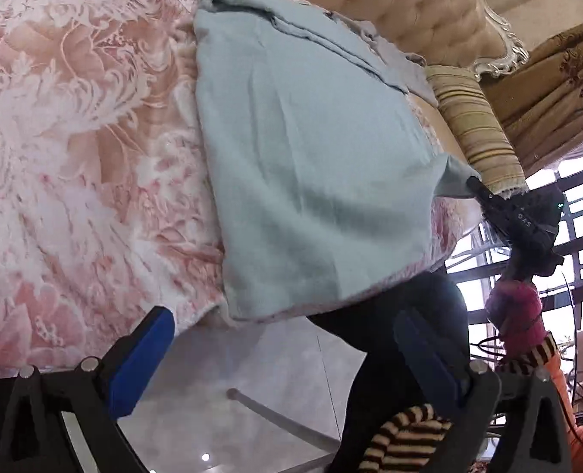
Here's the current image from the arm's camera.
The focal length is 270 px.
At what distance from the camera does the point at (280, 152) appear (inches)?
Answer:
7.2 inches.
What is the depth value of the point at (412, 82) (inches)?
Answer:
23.2 inches.
what is the distance from camera to the point at (324, 337) minus the distance to the point at (227, 27)
(Unit: inches)
Answer:
31.0 inches.
Which is farther from the spot the photo was taken from, the point at (163, 184) or the point at (497, 319)?
Answer:
The point at (497, 319).
